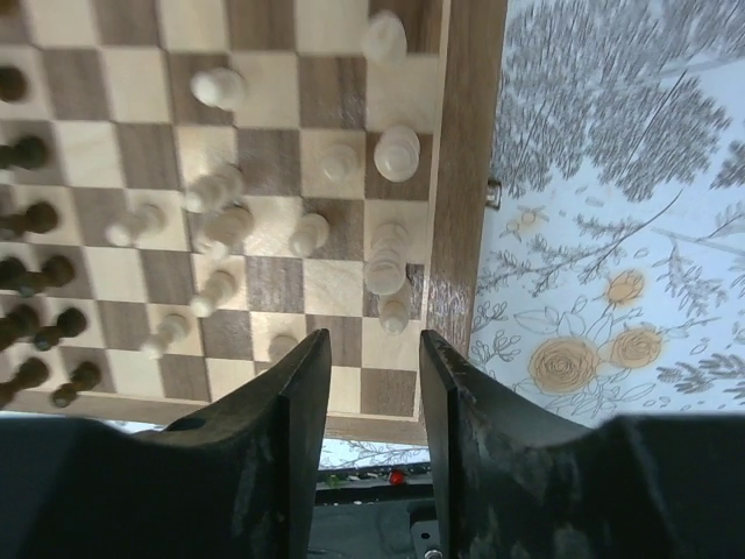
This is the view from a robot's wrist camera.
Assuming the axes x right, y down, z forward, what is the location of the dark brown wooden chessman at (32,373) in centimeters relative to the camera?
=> (-19.7, 5.1, 25.8)
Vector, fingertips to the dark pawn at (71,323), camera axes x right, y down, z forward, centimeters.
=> (-16.3, 0.2, 9.5)
